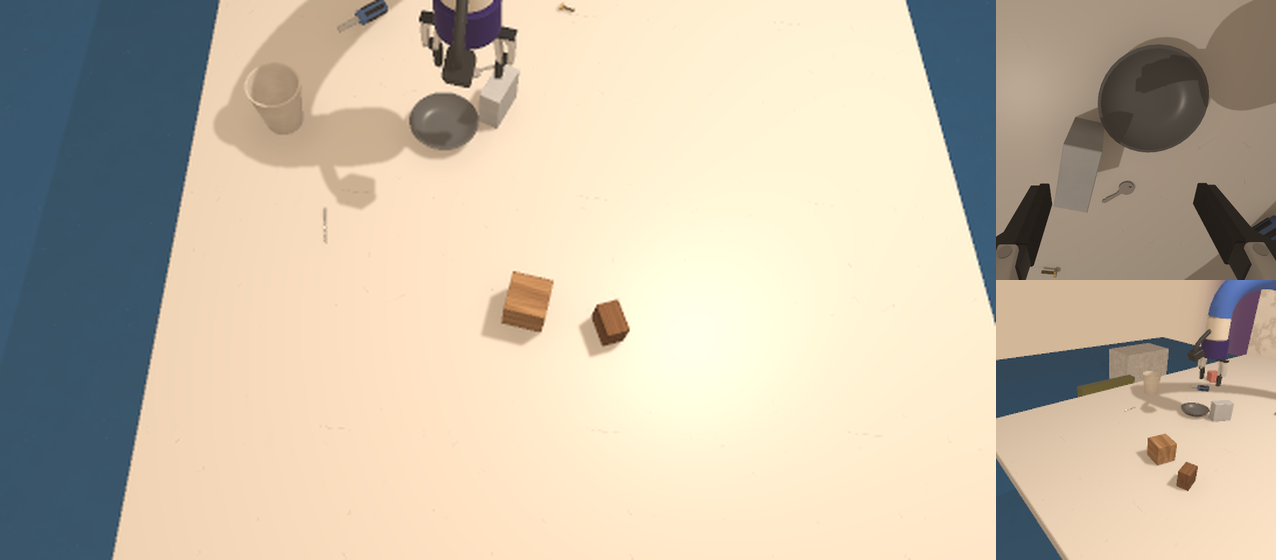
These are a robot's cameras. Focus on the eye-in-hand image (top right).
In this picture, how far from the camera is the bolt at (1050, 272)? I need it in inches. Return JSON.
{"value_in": 12.6}
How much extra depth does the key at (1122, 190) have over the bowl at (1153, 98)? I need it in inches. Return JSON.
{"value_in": 1.9}
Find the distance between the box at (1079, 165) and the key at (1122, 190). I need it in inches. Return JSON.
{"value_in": 4.2}
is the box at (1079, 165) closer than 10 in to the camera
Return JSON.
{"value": true}
